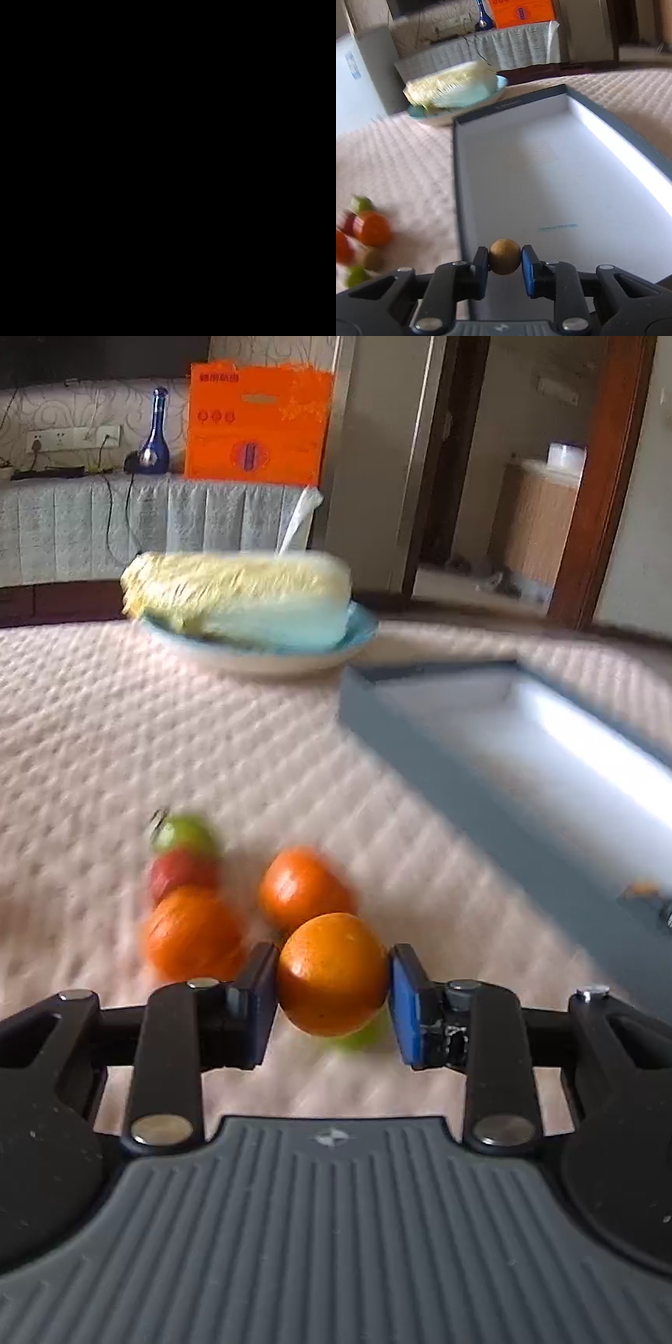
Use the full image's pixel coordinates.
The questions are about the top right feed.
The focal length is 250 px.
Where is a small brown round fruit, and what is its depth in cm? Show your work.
Location: (505, 261)
Edges: (504, 238), (504, 275)
Span in the image = 275 - 238 = 37 px
Physical span: about 2.1 cm
Distance from the camera = focal length * physical span / span in the image = 250 * 2.1 / 37 = 14.2 cm
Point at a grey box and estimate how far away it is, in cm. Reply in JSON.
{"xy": [570, 173], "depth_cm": 24.7}
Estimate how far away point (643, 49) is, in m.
2.272
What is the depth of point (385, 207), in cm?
28.7
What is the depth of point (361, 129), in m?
0.571
